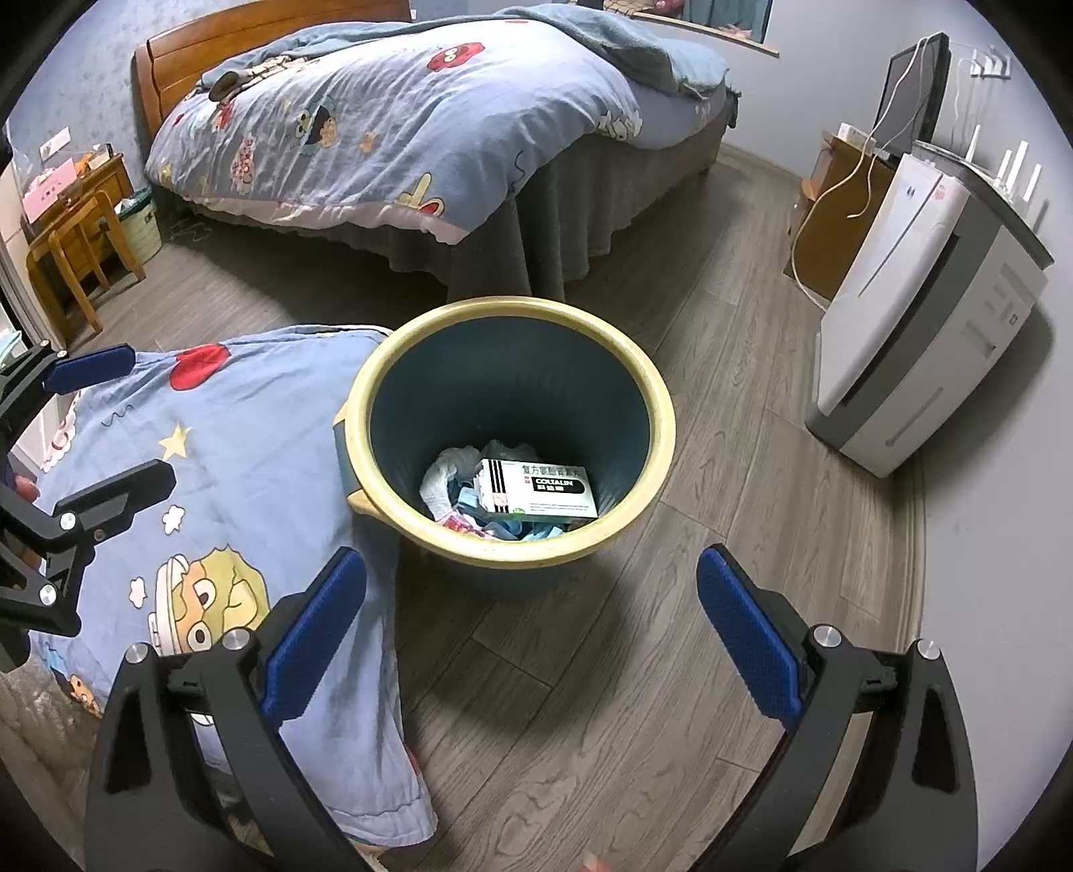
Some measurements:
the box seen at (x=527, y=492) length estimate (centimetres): 13.5
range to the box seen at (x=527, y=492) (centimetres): 44.2
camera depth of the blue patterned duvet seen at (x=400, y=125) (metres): 0.383
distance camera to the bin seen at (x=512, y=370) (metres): 0.434
